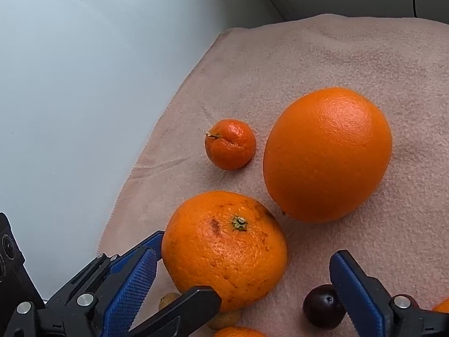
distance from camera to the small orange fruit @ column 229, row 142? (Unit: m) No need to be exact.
It's 0.18 m away.
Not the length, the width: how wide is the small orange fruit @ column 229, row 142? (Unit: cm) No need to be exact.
It measures about 4 cm.
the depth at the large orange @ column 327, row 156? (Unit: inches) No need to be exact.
About 4 in.
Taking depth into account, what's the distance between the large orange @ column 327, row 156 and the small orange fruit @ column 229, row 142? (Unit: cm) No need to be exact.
It comes to 9 cm.
